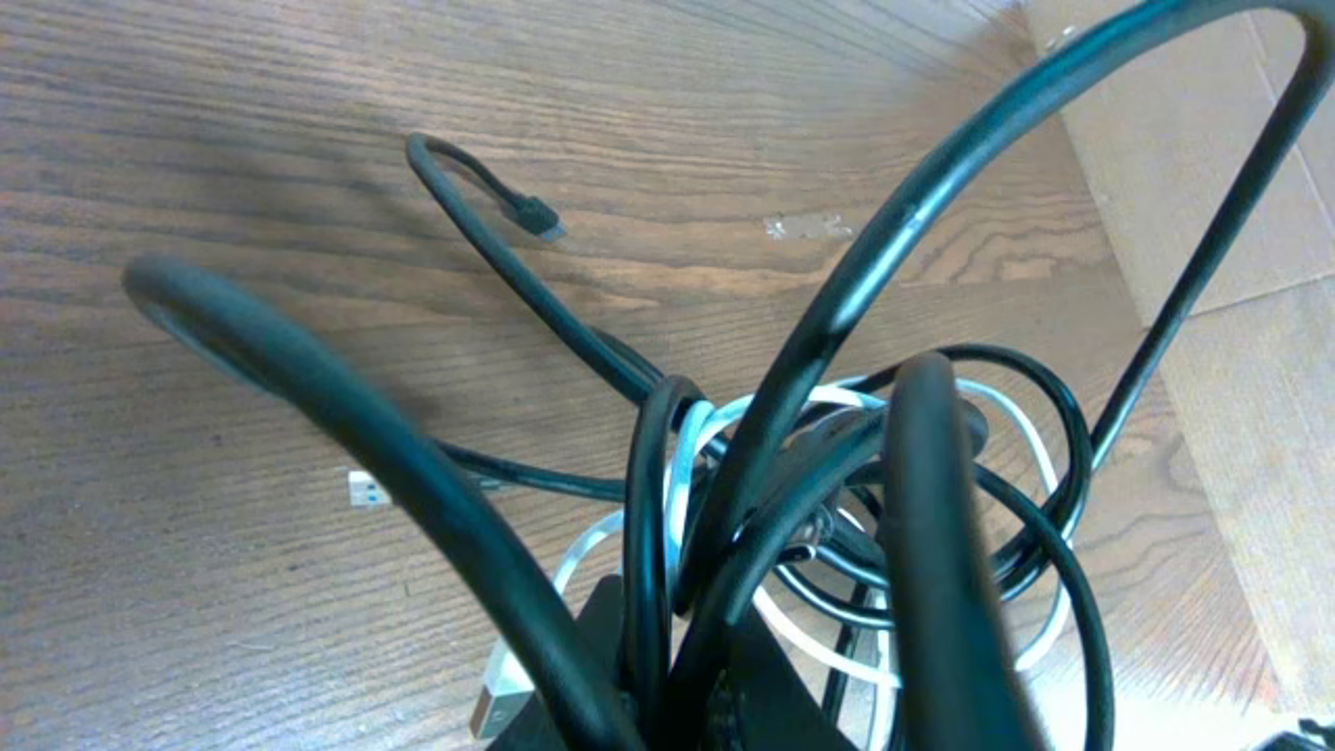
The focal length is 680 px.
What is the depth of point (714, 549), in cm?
8.2
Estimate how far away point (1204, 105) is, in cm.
67.7
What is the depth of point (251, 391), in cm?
23.1
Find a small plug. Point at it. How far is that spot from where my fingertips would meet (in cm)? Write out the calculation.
Where the fingertips would meet: at (667, 615), depth ~ 9.5 cm
Small plug: at (535, 217), depth ~ 31.3 cm
Ahead = object depth - fingertip depth = 31.3 - 9.5 = 21.8 cm
Right of the fingertips ~ -6.3 cm
Down from the fingertips ~ -10.7 cm
Straight-line distance = sqrt(ahead**2 + right**2 + down**2) = sqrt(21.8**2 + (-6.3)**2 + (-10.7)**2) = 25.1 cm
